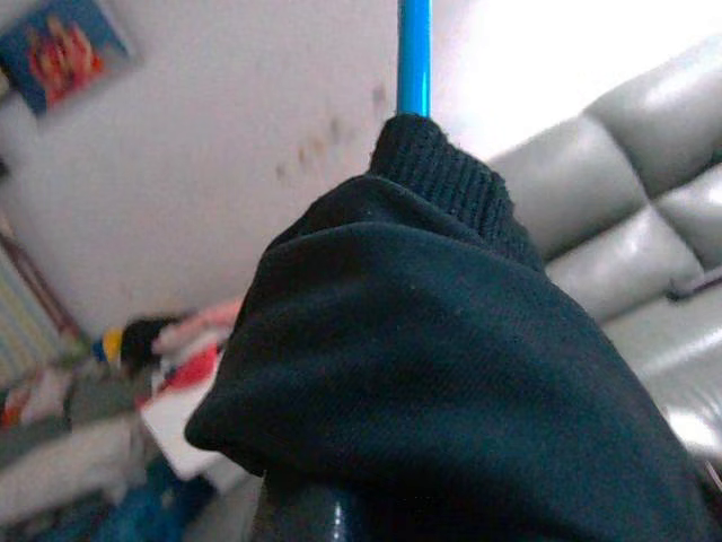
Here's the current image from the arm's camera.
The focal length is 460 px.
Say which is nearer to the lens: the spot at pixel column 53, row 60 or the spot at pixel column 416, row 279. -> Between the spot at pixel column 53, row 60 and the spot at pixel column 416, row 279, the one more in the foreground is the spot at pixel column 416, row 279.
How far does the spot at pixel column 384, row 297 lie from the point of view of this shot? -> Looking through the camera, the spot at pixel column 384, row 297 is about 64 mm away.
Next, the distance between the spot at pixel column 324, row 370 and the spot at pixel column 53, row 60. -> The estimated distance from the spot at pixel column 53, row 60 to the spot at pixel column 324, row 370 is 1483 mm.
I'd like the distance from the camera to the spot at pixel column 342, row 386. -> Measured from the camera, the spot at pixel column 342, row 386 is 62 mm away.
